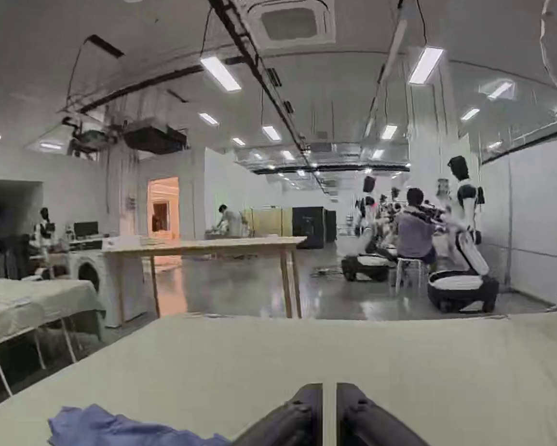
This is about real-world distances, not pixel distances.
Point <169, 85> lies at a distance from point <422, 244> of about 7.67 m.
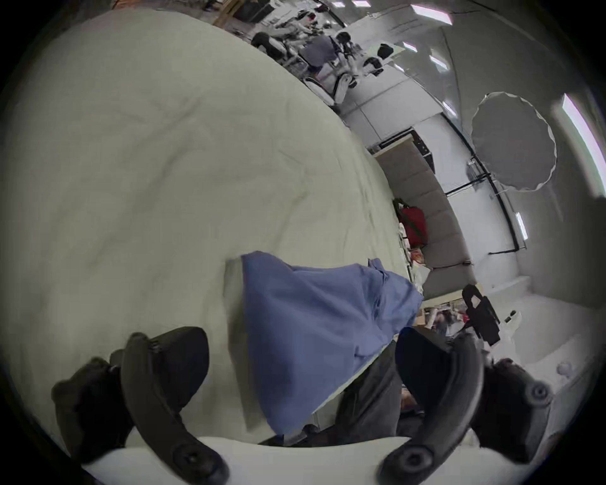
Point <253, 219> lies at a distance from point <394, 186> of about 1.24 m.
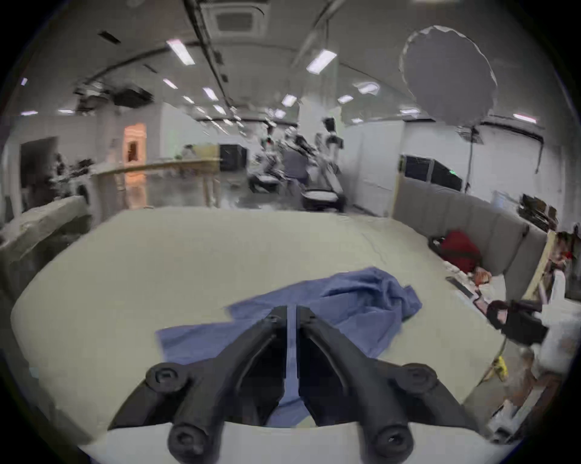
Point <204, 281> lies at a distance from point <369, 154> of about 3.43 m.
